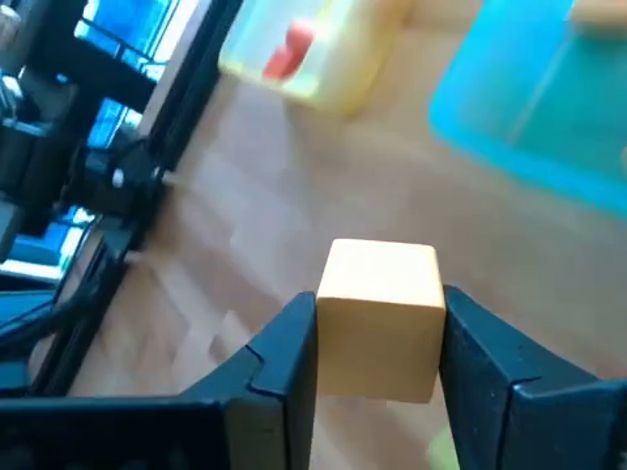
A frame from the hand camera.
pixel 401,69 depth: 12.2 inches.
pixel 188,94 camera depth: 20.4 inches.
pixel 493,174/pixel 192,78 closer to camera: Pixel 493,174.
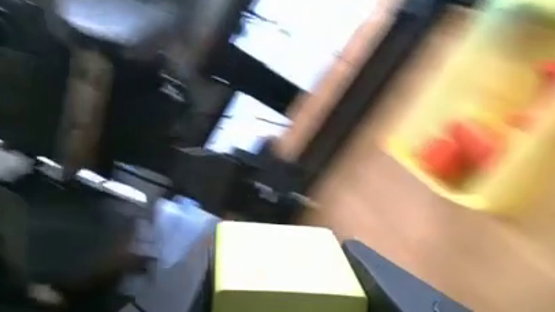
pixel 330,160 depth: 25.6 inches.
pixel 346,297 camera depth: 3.2 inches.
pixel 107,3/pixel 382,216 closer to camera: Pixel 107,3.
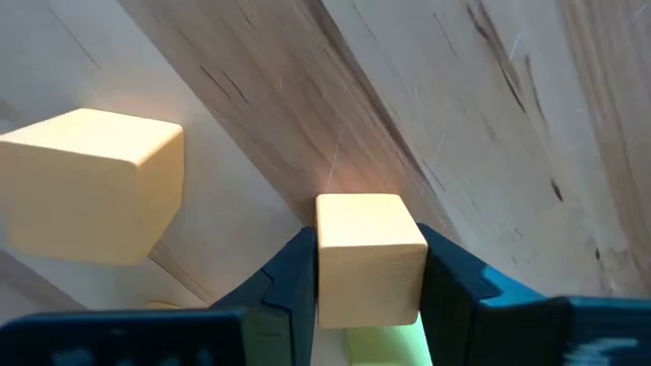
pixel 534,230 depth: 4.9 inches.
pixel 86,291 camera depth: 4.8 inches.
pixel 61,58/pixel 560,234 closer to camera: Pixel 61,58.
